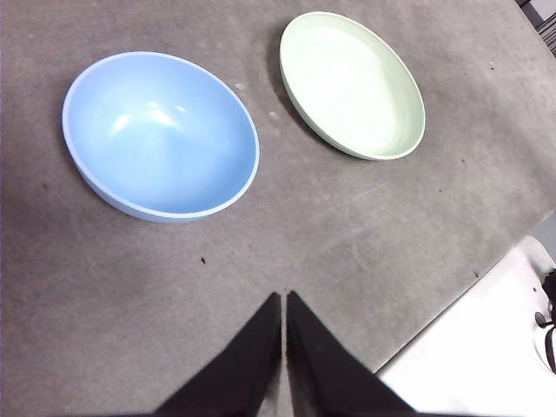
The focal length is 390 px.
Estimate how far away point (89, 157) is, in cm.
28.0
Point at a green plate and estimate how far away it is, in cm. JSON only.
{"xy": [350, 87], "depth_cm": 48.3}
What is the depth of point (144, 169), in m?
0.31
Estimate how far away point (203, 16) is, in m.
0.42
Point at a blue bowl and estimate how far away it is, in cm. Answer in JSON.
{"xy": [161, 138], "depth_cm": 32.8}
